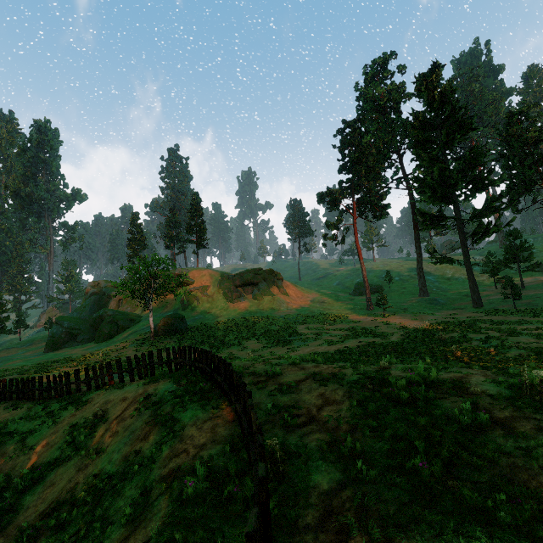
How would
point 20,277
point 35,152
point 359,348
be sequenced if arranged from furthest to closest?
point 35,152 → point 20,277 → point 359,348

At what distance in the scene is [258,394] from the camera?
8.09 m

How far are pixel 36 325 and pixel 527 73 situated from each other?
15511 cm

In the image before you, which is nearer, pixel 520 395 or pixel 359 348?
pixel 520 395

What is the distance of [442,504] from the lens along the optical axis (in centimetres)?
355

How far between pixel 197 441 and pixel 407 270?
6756cm

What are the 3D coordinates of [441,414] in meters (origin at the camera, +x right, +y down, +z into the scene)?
(3.39, 2.85, 5.41)

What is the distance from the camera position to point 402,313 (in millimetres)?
35281

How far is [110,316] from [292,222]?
170 ft

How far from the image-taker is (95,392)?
13414 millimetres

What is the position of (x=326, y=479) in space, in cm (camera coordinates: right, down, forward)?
(90, 341, 444)

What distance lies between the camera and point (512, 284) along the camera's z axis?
2973cm

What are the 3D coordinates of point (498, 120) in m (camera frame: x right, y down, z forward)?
(57.37, -38.07, 68.62)

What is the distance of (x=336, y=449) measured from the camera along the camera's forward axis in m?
5.19

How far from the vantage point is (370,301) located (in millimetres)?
39781

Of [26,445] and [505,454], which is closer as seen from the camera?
[505,454]

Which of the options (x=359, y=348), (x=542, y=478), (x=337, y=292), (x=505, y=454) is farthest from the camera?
(x=337, y=292)

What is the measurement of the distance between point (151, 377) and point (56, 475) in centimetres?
460

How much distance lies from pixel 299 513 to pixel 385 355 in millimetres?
15180

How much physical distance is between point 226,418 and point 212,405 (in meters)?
0.89

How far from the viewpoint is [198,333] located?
3366cm

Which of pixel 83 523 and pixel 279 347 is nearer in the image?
pixel 83 523

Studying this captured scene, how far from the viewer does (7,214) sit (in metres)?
76.5
